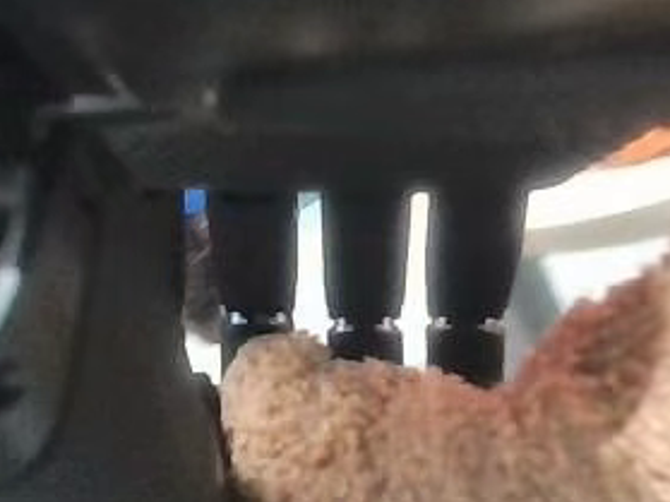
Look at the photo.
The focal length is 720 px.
Operator: Pixel x=138, y=142 is how far from the camera?
Robot: 0.067 m
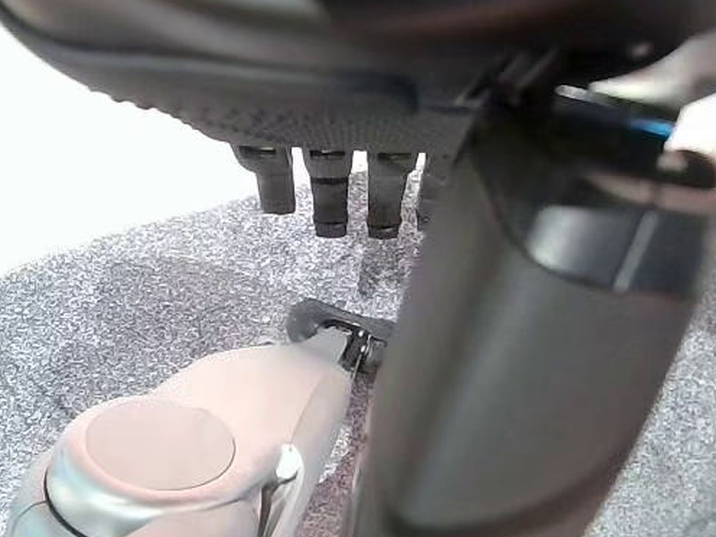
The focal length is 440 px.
Operator: Pixel x=342, y=315 is how far from the camera?
Robot: 0.491 m
